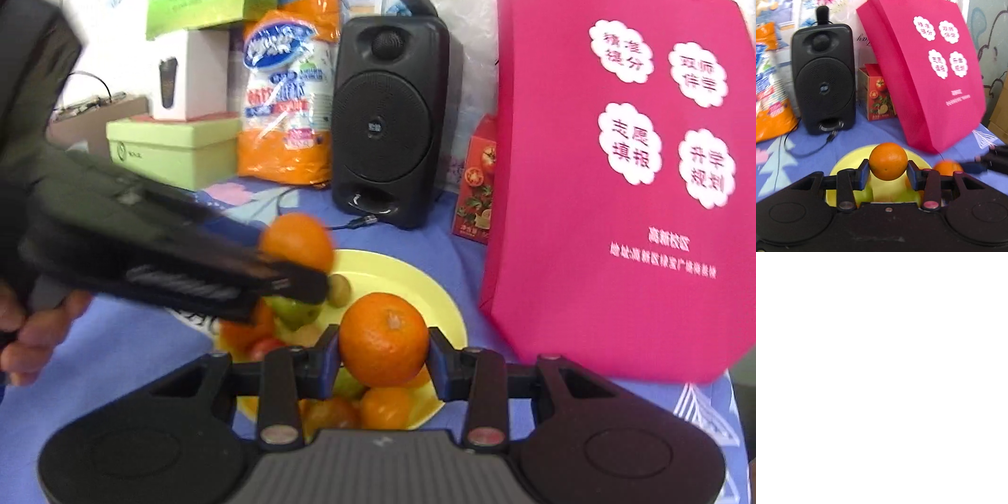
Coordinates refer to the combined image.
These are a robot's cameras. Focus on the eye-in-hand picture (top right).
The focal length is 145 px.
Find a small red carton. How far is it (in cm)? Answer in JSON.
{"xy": [879, 95], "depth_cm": 32.7}
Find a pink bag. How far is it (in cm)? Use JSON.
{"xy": [931, 73], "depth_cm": 27.1}
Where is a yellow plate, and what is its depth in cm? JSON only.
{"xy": [844, 164], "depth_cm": 23.6}
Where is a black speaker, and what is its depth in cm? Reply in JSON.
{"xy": [823, 79], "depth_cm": 24.1}
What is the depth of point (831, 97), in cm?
26.7
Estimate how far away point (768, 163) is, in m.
0.217
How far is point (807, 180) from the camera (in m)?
0.079
